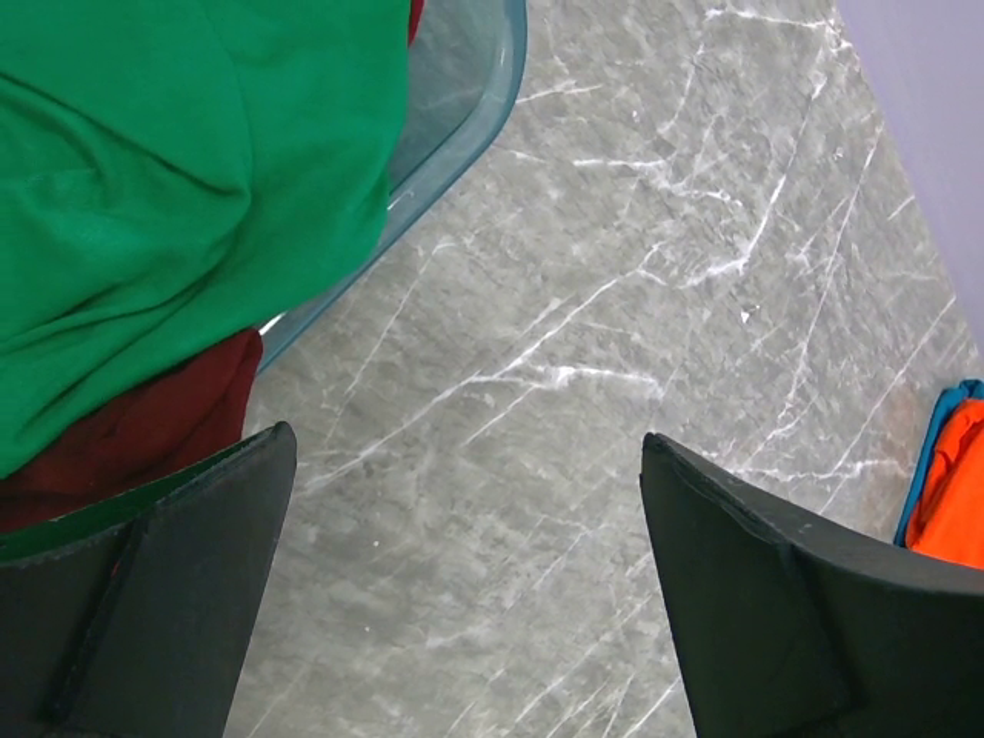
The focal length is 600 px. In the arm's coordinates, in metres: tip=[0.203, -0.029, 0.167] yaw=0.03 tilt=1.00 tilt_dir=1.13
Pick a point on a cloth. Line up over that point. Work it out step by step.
Cloth: at (196, 146)
Spot straight below the gripper: (283, 401)
Offset right in the picture ≈ -0.051 m
Offset up in the picture ≈ 0.083 m
Picture right, in the arm's axes = (cos(yaw), sin(yaw)) = (cos(0.03), sin(0.03)) = (1.000, 0.030)
Picture up, in the arm's axes = (-sin(yaw), cos(yaw)) = (-0.030, 1.000)
Move = offset right × picture right + offset up × picture up = -0.051 × (1.000, 0.030) + 0.083 × (-0.030, 1.000) = (-0.053, 0.081) m
Goal = tip + move = (0.203, -0.029) + (-0.053, 0.081) = (0.150, 0.052) m
Length of the move = √((-0.053)² + 0.081²) = 0.097 m
Already lined up (within 0.02 m)? 0.097 ≥ 0.02, so no
